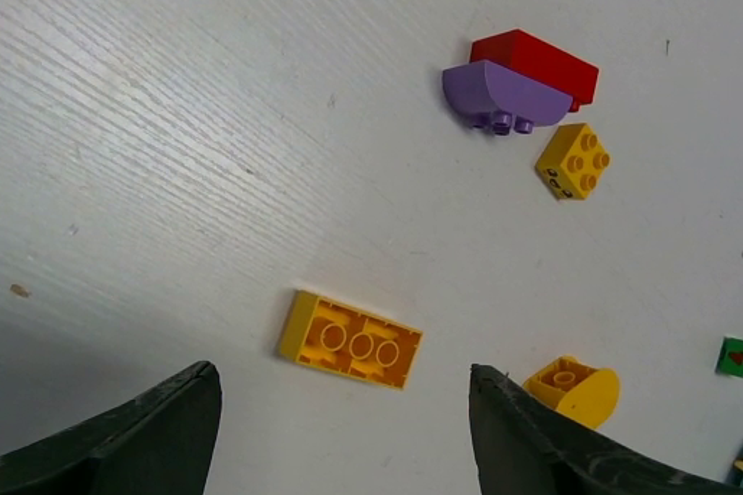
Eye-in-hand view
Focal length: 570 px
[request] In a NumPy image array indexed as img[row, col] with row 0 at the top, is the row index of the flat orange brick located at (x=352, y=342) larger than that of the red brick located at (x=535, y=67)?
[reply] yes
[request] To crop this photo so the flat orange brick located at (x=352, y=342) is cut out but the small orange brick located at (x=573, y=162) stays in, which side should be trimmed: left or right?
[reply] left
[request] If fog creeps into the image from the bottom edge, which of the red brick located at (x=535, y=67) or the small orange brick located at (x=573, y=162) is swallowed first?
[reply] the small orange brick
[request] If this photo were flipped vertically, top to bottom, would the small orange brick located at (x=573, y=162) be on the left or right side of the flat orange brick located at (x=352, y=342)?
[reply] right
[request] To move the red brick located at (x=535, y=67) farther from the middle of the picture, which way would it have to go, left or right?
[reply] right
